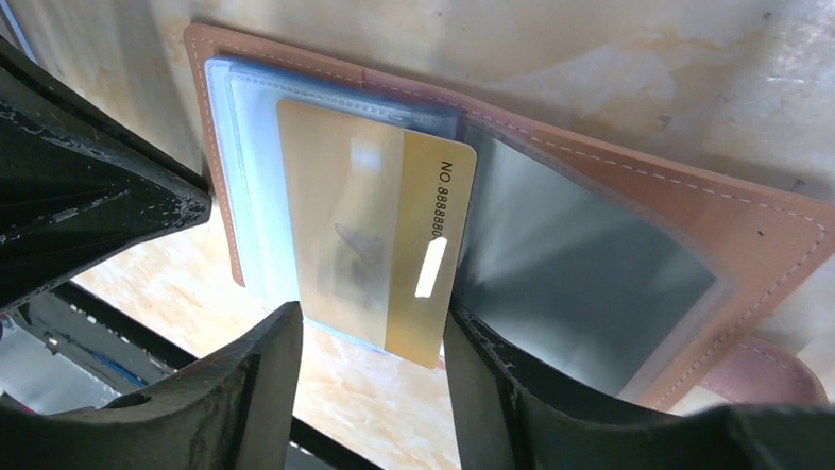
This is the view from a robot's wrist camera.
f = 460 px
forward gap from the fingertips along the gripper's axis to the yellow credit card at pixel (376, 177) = 11mm
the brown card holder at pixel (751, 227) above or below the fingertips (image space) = above
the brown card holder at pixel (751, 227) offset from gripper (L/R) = right: 80mm
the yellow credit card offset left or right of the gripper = right: 2mm
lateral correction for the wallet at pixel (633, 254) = right
